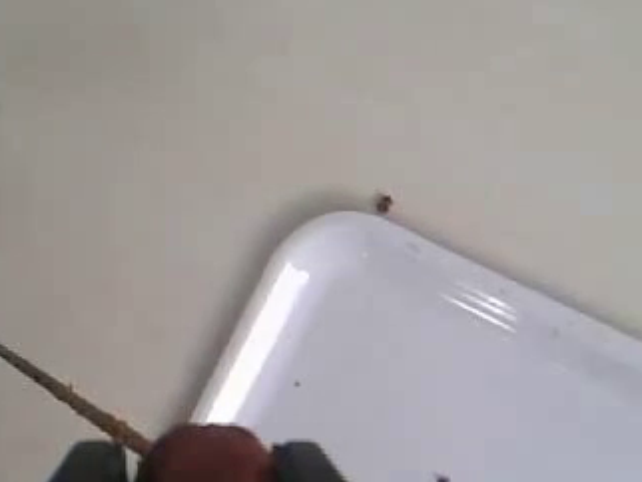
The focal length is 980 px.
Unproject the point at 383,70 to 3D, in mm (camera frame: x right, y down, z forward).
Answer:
(21, -58, 340)

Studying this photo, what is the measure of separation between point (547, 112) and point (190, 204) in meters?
0.136

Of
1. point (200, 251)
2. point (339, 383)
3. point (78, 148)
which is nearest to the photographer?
point (339, 383)

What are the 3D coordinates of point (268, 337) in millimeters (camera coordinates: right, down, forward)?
(-18, 33, 334)

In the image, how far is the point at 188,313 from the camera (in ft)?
1.187

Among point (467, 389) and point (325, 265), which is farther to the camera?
point (325, 265)

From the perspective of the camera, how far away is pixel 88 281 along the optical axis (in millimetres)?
393

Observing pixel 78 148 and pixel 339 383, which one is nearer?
pixel 339 383

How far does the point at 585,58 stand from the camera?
30.5cm

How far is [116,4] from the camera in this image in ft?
1.382

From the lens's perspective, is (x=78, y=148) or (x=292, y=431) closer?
(x=292, y=431)

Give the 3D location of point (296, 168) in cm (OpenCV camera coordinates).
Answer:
(-0.9, -2.6, 35.0)

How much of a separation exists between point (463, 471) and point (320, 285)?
0.251 ft

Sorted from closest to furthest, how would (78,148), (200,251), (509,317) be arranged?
1. (509,317)
2. (200,251)
3. (78,148)

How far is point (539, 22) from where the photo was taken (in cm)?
31.5

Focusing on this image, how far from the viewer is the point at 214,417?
1.097 ft

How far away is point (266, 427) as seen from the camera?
33.0 cm

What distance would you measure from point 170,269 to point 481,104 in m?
0.131

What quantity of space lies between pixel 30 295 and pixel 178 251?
83 mm

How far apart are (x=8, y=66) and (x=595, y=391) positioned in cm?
30.7

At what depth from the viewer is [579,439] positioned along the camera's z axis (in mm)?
277

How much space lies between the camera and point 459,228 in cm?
31.2

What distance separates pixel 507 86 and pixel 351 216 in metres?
0.062
